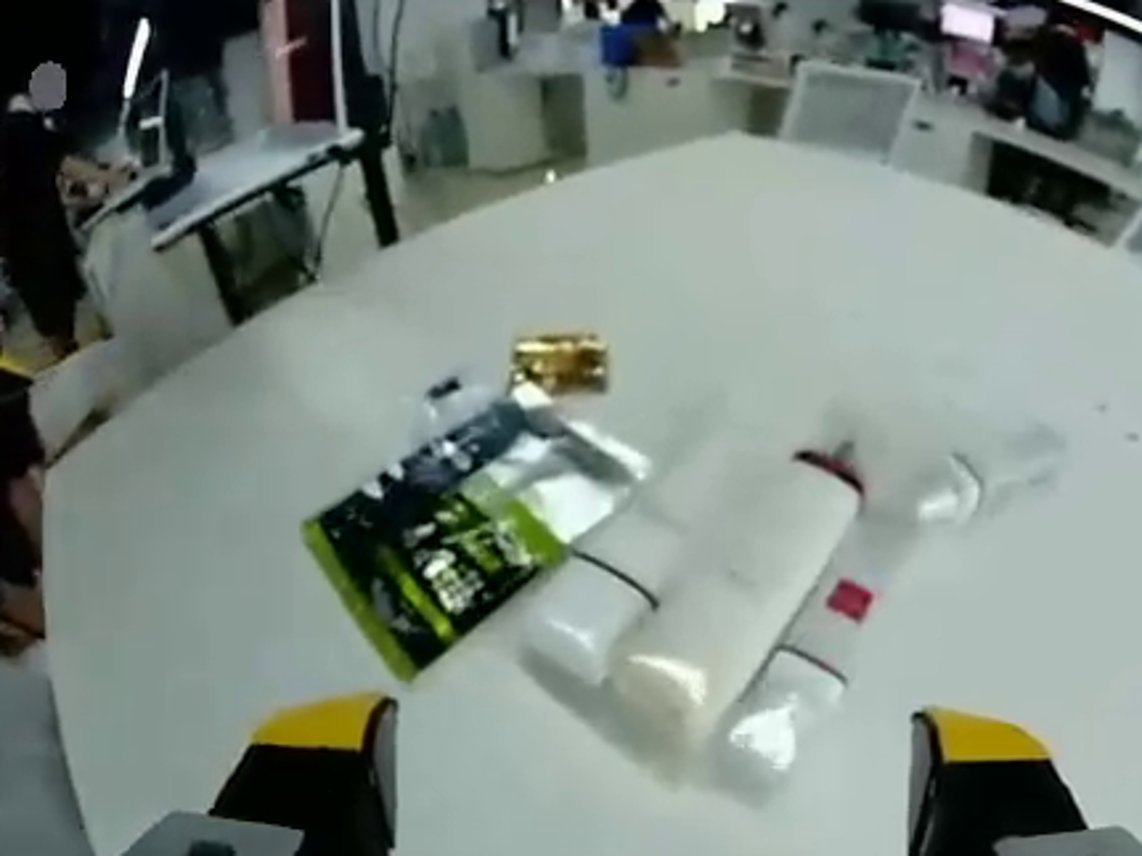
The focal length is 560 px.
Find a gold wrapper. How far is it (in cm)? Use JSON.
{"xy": [563, 361], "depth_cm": 36.0}
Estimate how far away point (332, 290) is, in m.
0.49
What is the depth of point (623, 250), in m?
0.51
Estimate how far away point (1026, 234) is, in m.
0.60
